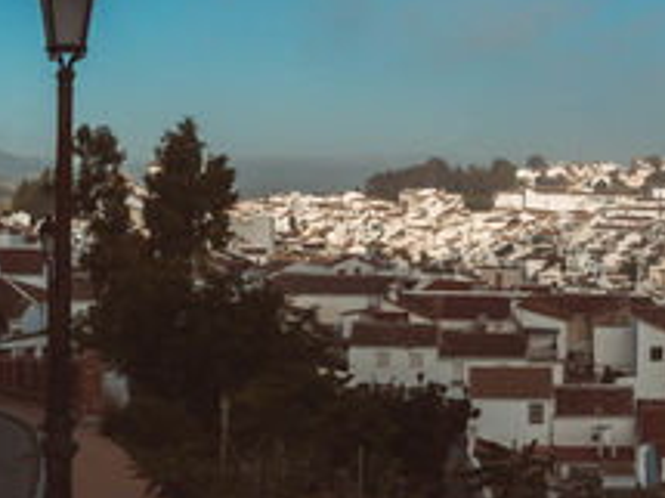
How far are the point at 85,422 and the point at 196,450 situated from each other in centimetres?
421

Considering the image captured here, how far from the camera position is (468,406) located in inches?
1214

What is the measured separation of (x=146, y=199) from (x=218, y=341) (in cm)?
951

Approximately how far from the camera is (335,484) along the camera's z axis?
10512mm

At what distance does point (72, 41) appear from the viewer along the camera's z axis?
6.11m

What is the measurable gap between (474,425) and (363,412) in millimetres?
17780

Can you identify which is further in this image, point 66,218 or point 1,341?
point 1,341

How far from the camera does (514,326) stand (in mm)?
42049

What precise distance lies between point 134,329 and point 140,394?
2.83 ft

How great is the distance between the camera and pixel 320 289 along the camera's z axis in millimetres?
47960

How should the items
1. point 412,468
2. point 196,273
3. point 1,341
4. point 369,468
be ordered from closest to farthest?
1. point 369,468
2. point 196,273
3. point 412,468
4. point 1,341

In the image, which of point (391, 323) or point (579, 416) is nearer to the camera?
point (579, 416)

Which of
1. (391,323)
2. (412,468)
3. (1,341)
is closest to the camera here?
(412,468)

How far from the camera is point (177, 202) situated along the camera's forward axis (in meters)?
22.5

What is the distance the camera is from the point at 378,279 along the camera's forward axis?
5128 cm

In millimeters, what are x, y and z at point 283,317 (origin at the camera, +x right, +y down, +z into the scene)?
(-550, 789, 14813)

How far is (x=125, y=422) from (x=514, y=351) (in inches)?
964

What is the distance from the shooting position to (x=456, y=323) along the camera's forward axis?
42.8 metres

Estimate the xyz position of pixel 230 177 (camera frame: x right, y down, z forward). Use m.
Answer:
(-1.76, -1.25, 22.75)

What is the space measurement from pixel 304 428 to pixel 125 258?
11.5 metres

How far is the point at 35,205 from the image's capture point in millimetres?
77466

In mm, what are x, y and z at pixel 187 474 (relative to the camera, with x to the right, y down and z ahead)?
(-1065, 1689, 9674)

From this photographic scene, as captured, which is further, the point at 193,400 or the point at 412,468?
the point at 412,468
